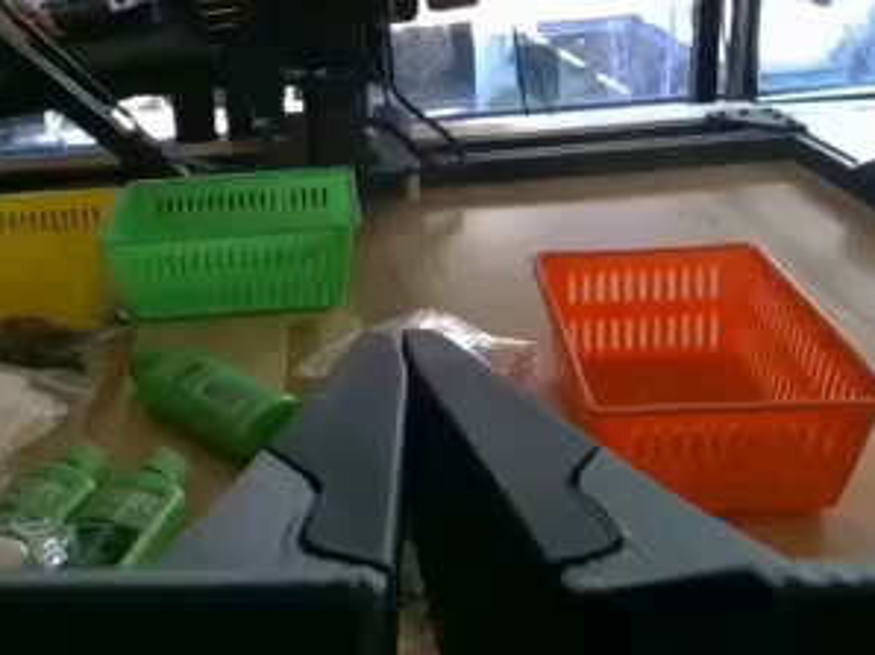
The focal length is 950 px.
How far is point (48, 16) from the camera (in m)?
1.174
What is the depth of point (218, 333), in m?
0.546
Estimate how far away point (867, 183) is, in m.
0.661
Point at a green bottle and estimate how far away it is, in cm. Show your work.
Location: (201, 395)
Edge pixels: (191, 432), (225, 364)
Apparent size = sqrt((225 - 191)^2 + (432 - 364)^2) = 76 px
Actual size ≈ 3.5 cm
Distance = focal length * actual size / apparent size = 950 * 3.5 / 76 = 43.8 cm
